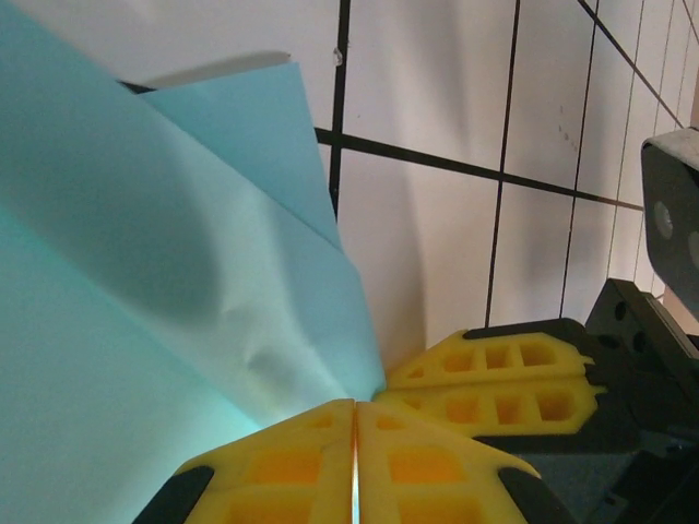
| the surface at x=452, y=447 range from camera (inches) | 3 |
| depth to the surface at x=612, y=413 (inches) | 4 |
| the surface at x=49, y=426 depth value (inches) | 3 |
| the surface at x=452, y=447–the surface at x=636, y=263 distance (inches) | 17 |
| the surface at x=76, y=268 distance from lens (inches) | 3 |
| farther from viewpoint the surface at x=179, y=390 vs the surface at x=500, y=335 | surface at x=500, y=335 |
